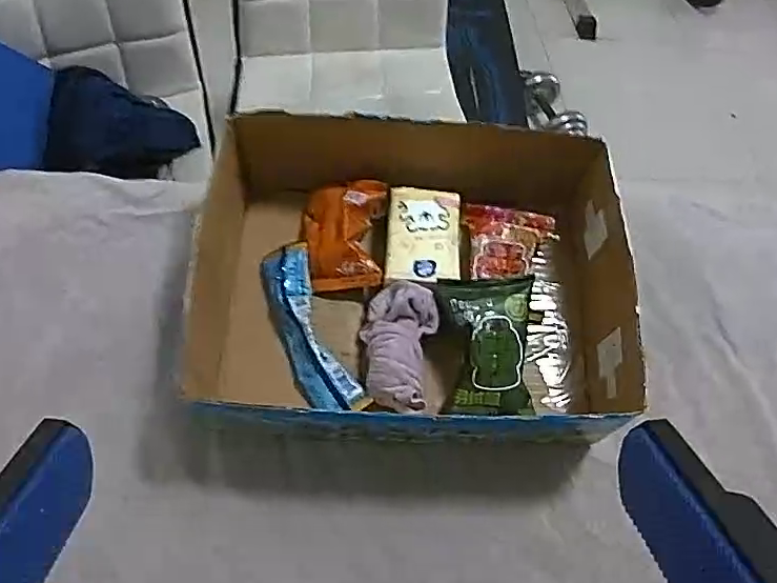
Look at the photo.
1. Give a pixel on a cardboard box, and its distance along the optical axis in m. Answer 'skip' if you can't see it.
x=221, y=319, 0.54 metres
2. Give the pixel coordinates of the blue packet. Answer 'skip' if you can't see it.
x=300, y=329
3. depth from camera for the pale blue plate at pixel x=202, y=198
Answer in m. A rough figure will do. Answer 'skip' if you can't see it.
skip
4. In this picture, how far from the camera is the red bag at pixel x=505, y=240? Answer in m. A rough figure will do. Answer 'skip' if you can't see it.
That's 0.58 metres.
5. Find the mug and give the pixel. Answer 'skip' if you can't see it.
skip
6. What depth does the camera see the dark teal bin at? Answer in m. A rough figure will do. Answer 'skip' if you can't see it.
skip
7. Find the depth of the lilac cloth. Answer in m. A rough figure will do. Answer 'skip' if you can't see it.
Depth: 0.51 metres.
